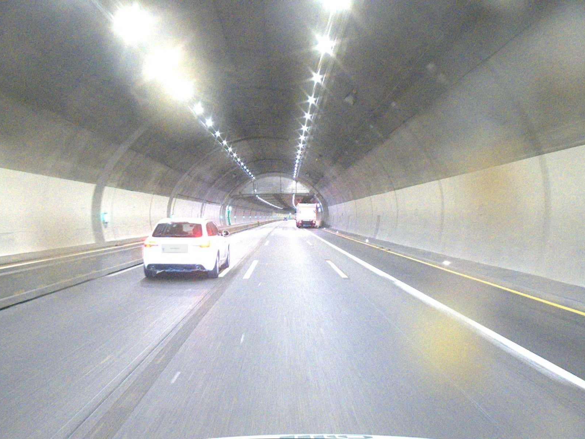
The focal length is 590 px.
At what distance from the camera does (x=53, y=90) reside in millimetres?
20451

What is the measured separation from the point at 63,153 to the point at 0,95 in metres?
7.17

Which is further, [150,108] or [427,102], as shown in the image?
[150,108]

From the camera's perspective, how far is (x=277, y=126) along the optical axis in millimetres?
45044

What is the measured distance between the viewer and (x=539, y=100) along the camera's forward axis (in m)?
14.1

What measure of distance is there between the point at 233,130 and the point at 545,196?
32.7m

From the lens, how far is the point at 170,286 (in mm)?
12843

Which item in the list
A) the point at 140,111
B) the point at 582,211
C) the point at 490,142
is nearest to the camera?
the point at 582,211

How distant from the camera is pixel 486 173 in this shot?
63.8 ft

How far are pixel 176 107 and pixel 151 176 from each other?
33.4 feet

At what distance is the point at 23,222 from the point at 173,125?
548 inches

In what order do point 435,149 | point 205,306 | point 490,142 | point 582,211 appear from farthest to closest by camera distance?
point 435,149 > point 490,142 > point 582,211 > point 205,306

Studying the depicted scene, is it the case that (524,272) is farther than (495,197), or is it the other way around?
(495,197)

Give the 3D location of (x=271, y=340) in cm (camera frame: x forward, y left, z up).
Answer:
(742, 26, -144)

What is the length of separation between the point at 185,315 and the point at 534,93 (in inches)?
388

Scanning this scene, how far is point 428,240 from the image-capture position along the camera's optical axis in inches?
1058

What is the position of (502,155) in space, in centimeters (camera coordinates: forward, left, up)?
(1756, -627, 183)

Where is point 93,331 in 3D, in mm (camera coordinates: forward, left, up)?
(7857, 2645, -1419)

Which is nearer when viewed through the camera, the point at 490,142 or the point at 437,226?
the point at 490,142

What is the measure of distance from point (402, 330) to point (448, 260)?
12731mm

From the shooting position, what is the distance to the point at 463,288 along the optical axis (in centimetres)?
1303

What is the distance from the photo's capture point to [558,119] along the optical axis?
45.0 ft

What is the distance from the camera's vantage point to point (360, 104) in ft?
90.5
